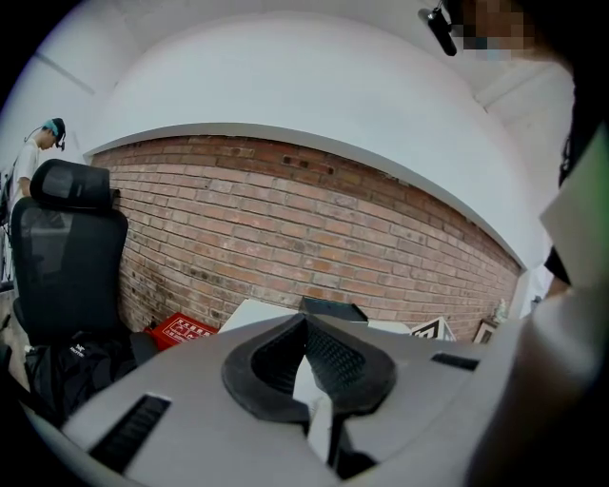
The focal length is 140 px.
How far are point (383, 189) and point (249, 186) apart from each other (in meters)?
0.603

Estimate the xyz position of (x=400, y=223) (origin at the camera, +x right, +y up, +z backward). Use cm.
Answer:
(45.5, 9.8, -60.3)

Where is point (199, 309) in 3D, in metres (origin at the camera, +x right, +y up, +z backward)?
(-0.522, -0.330, -0.585)

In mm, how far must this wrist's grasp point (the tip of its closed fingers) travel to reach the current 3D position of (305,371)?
344

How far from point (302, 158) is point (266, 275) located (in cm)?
53.0

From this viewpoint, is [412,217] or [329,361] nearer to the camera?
[329,361]

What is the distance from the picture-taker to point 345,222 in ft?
1.949

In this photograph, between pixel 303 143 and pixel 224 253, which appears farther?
pixel 224 253

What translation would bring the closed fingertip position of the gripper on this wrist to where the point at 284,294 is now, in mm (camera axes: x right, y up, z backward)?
(-90, -166, -487)

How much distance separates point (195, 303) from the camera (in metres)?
0.583

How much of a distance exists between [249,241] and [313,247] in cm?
26.9

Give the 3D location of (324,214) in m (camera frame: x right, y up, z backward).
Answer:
(0.087, 0.122, -0.588)

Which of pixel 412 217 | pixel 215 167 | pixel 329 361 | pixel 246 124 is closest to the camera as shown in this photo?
pixel 329 361

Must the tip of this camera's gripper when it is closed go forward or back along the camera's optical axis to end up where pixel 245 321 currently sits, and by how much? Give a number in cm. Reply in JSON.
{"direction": "forward", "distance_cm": 32.6}

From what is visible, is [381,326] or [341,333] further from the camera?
[381,326]

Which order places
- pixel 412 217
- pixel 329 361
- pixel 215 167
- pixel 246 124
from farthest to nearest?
pixel 412 217 > pixel 215 167 > pixel 246 124 > pixel 329 361

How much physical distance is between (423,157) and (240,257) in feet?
2.955

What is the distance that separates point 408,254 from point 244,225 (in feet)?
2.552

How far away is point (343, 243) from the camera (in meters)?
0.597

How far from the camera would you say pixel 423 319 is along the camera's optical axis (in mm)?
637

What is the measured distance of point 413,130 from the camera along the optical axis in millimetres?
441

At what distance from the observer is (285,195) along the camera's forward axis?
22.78 inches

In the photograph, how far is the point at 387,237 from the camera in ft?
1.981

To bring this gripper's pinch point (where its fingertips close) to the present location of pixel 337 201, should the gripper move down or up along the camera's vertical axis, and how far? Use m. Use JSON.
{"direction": "up", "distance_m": 0.235}

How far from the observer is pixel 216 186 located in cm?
56.4

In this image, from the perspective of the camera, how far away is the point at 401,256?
0.611m

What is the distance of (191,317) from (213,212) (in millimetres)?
553
